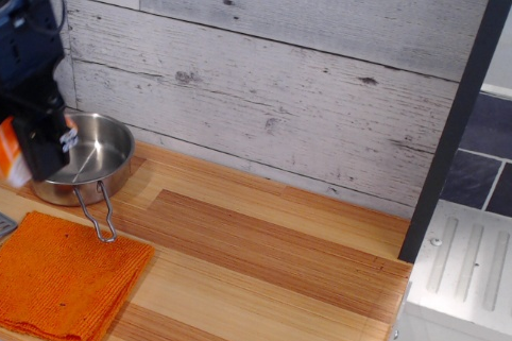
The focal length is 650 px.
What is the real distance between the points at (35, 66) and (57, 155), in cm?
5.8
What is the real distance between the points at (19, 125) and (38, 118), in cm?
1.2
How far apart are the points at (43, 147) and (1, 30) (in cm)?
6.9
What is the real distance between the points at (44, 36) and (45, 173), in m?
0.080
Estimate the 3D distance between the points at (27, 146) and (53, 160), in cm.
2.9
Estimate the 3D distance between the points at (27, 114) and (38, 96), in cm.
1.8
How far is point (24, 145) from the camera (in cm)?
37.8
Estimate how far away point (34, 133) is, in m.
0.368
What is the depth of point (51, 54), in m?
0.372
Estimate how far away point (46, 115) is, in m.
0.368
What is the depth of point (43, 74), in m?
0.368
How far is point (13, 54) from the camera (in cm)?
35.3
